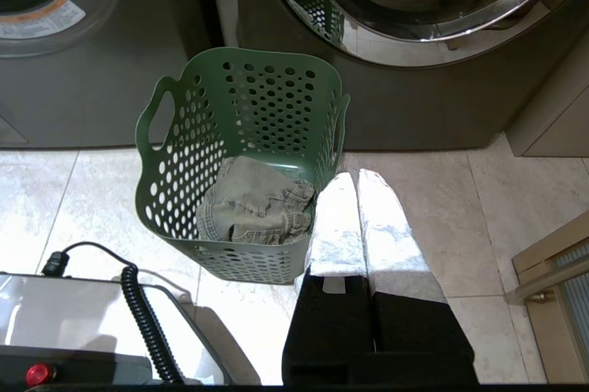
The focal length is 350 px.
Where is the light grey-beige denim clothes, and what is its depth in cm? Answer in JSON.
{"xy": [254, 210], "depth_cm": 68.5}
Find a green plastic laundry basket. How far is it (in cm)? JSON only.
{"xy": [193, 163], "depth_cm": 65.6}
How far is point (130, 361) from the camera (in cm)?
45.4
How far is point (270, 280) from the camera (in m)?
0.69
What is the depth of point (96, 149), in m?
0.86
